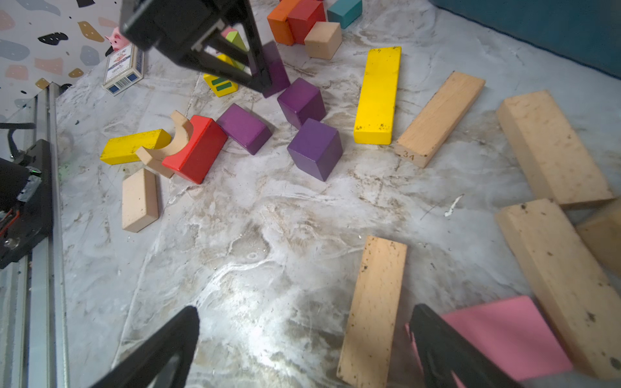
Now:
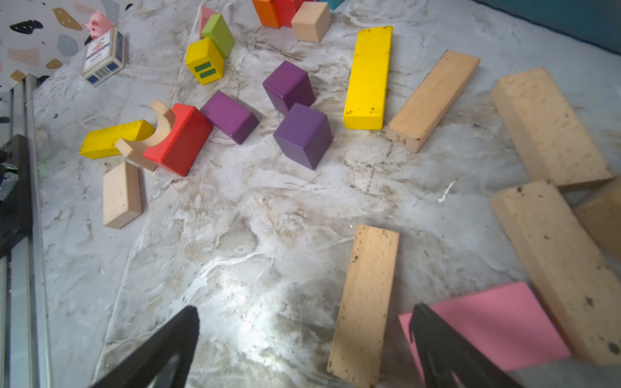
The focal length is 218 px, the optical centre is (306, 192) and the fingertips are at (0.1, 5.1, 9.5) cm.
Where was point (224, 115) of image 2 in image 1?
[239, 127]
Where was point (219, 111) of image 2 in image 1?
[234, 123]
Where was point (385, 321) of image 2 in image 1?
[392, 330]
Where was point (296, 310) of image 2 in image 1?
[306, 316]
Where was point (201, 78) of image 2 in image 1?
[217, 90]
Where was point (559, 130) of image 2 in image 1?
[562, 150]
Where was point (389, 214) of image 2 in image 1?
[397, 226]
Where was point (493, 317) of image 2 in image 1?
[498, 329]
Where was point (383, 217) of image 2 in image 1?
[391, 229]
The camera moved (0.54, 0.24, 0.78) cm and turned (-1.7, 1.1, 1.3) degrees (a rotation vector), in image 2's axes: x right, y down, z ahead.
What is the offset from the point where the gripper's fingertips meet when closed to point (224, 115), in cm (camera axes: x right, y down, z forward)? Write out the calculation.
Match in image 1: (239, 127)
Lens distortion: small
With the camera's turn undone = (239, 127) rotated by (1.7, -1.1, -1.3) degrees = (232, 121)
Parallax in x = 232 − 224 = 8 px, too small to triangulate
Depth ≈ 20.4 cm
Right of the camera ≈ -7.6 cm
Down from the camera ≈ -6.7 cm
From the fingertips = (right, down, depth) − fingertips = (-7.6, -6.7, 20.4) − (0.1, 5.1, 9.5) = (-7.7, -11.8, 10.9) cm
Between the fingers? no
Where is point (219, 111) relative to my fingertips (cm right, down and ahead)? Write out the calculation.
Match in image 1: (234, 123)
Lens distortion: small
With the camera's turn undone = (234, 123) rotated by (1.7, -1.1, -1.3) degrees = (227, 117)
Parallax in x = 227 − 219 = 8 px, too small to triangulate
Depth ≈ 20.9 cm
Right of the camera ≈ -8.3 cm
Down from the camera ≈ -7.2 cm
From the fingertips = (right, down, depth) − fingertips = (-8.3, -7.2, 20.9) − (0.1, 5.1, 9.5) = (-8.4, -12.3, 11.4) cm
Between the fingers? no
